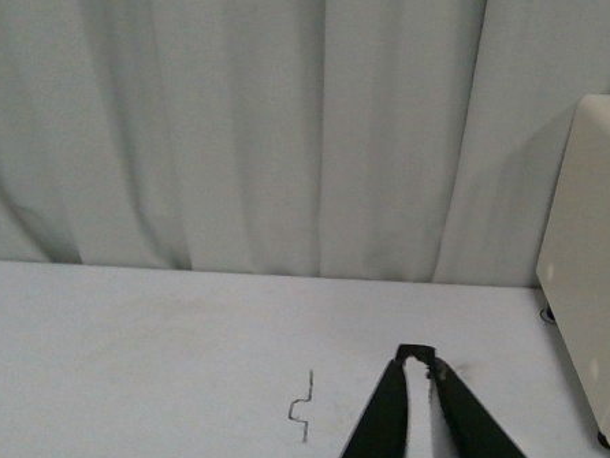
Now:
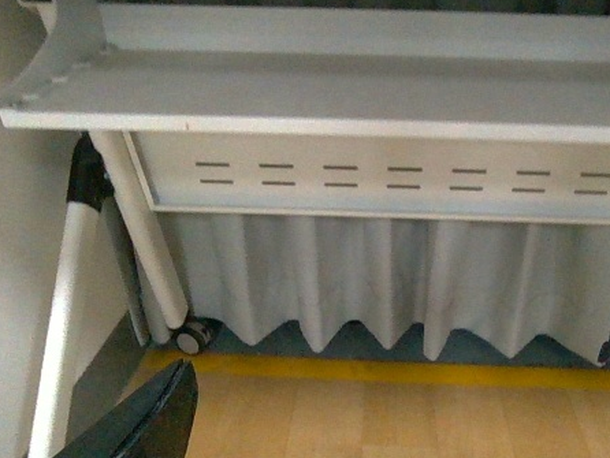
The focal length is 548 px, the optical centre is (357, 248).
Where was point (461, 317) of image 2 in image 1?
hidden
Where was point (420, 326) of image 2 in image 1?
hidden
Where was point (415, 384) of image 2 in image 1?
hidden
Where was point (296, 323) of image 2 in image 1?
hidden
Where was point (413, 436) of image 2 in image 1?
hidden
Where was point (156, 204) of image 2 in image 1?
hidden
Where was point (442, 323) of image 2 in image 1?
hidden
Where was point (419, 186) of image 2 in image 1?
hidden
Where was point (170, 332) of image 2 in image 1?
hidden
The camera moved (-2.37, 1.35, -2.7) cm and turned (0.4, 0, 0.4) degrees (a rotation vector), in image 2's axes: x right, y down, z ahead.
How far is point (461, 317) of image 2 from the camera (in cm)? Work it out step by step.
Match in image 1: hidden, so can't triangulate
Depth by eye ≈ 98.1 cm
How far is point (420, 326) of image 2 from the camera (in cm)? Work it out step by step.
Match in image 1: hidden, so can't triangulate
Depth by eye ≈ 101.1 cm
